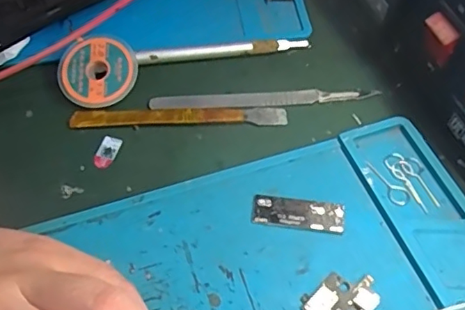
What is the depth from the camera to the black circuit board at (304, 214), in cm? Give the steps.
Edge pixels: (252, 208), (344, 219)
Actual size parallel to the image plane ≈ 4.5 cm
Apparent size = √((344 - 252)² + (219 - 208)²) = 93 px
Focal length ≈ 540 px
Depth = focal length · actual size / apparent size = 540 · 4.5 / 93 = 26.1 cm
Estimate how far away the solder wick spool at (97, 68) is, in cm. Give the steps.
Edge pixels: (56, 72), (138, 72)
Actual size parallel to the image plane ≈ 4.7 cm
Apparent size = 138 - 56 = 82 px
Depth = focal length · actual size / apparent size = 540 · 4.7 / 82 = 31.0 cm
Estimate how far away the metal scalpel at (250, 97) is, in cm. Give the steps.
Edge pixels: (148, 105), (381, 93)
Actual size parallel to the image plane ≈ 13.3 cm
Apparent size = √((381 - 148)² + (105 - 93)²) = 233 px
Depth = focal length · actual size / apparent size = 540 · 13.3 / 233 = 30.8 cm
